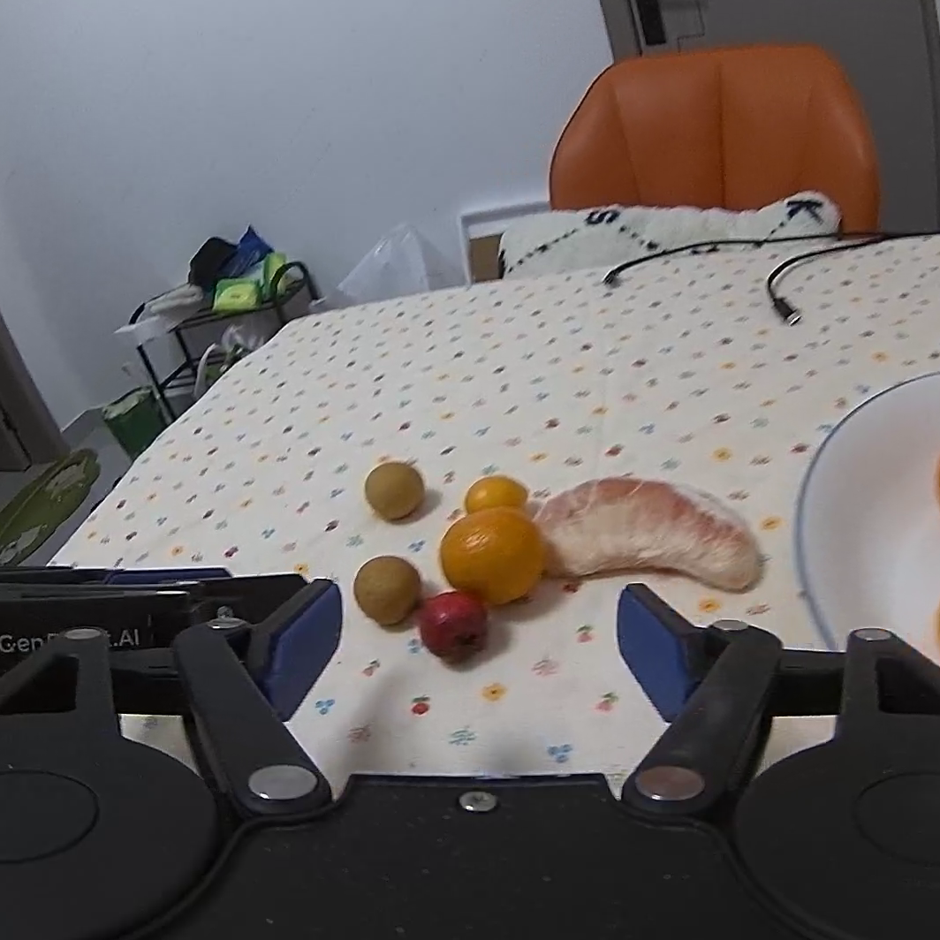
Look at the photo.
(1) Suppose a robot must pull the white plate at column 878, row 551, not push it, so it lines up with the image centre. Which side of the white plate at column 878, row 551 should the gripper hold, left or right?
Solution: left
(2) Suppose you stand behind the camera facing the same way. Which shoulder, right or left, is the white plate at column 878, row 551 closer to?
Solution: right
